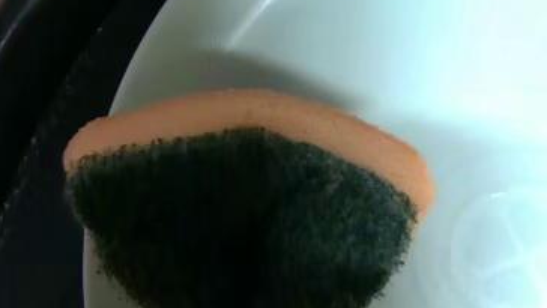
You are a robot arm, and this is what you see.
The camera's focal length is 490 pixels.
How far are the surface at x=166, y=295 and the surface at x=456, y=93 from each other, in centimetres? 8.0
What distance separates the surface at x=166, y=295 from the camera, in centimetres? 7.5
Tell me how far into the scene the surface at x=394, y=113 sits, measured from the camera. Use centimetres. 11.6
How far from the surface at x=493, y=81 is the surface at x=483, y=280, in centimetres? 4.5
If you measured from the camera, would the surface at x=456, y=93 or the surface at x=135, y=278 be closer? surface at x=135, y=278
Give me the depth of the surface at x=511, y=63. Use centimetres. 11.4
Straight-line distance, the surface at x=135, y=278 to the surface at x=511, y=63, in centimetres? 9.4
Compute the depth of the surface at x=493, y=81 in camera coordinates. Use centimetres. 11.5
